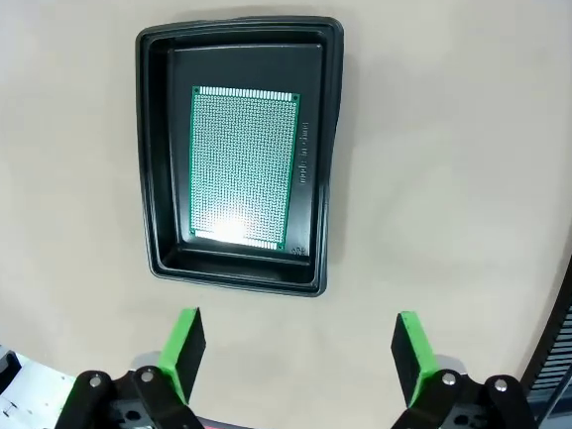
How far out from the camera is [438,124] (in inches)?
8.97

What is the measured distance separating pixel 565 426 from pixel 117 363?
520 mm

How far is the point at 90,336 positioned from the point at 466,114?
439 mm

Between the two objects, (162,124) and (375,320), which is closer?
(162,124)

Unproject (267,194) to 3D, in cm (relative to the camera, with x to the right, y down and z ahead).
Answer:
(-1.4, -1.5, 26.5)

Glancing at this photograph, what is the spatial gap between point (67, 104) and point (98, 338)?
0.259 metres

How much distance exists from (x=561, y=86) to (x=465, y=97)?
86mm

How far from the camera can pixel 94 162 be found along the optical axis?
0.923ft

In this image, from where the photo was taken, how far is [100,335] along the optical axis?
1.161ft

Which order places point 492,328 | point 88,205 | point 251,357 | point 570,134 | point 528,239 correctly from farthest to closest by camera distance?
point 251,357 > point 88,205 > point 492,328 > point 528,239 > point 570,134

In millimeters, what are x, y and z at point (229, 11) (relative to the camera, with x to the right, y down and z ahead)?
(-41, -146, 224)

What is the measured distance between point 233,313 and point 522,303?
0.263m

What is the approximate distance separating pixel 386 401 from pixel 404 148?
0.830ft

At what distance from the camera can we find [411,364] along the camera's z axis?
105mm

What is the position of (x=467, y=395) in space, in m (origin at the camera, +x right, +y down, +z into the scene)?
(0.053, 0.053, 0.085)

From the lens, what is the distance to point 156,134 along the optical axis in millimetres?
245

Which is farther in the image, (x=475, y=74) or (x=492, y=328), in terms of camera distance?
(x=492, y=328)

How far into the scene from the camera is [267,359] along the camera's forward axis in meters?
0.321

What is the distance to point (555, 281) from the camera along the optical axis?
24.8 centimetres

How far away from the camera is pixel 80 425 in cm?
7.0

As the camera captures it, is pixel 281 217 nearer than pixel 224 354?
Yes

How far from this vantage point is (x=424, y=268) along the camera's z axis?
26.5 cm

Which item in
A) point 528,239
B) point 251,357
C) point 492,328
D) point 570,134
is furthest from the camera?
point 251,357
